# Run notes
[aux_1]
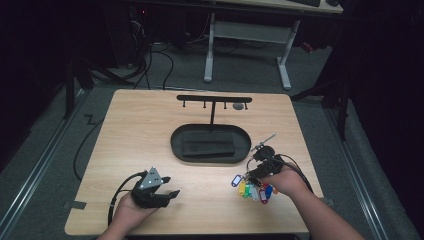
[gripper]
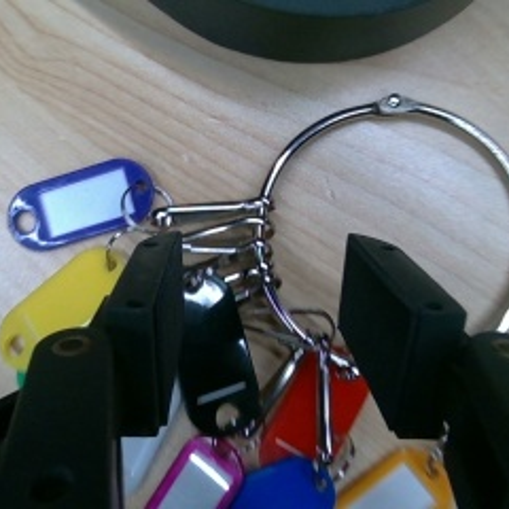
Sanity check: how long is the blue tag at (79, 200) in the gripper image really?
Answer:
4.7 cm.
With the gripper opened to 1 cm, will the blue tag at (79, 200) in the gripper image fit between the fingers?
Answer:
No.
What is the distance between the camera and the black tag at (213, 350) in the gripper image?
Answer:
12.6 cm.
